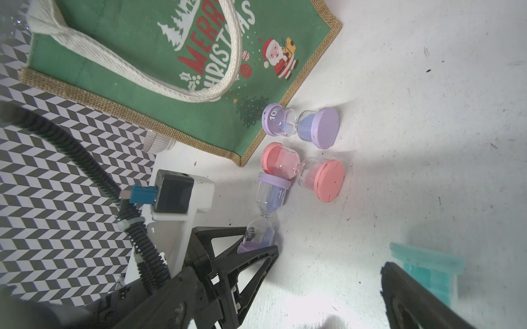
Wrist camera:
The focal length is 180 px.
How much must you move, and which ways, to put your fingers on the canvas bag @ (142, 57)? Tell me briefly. That's 134 millimetres to the left, 101 millimetres up and 142 millimetres forward.
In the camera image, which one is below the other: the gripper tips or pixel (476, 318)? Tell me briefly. In the camera image, pixel (476, 318) is below the gripper tips.
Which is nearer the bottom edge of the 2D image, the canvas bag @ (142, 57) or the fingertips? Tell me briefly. The fingertips are closer to the bottom edge than the canvas bag @ (142, 57).
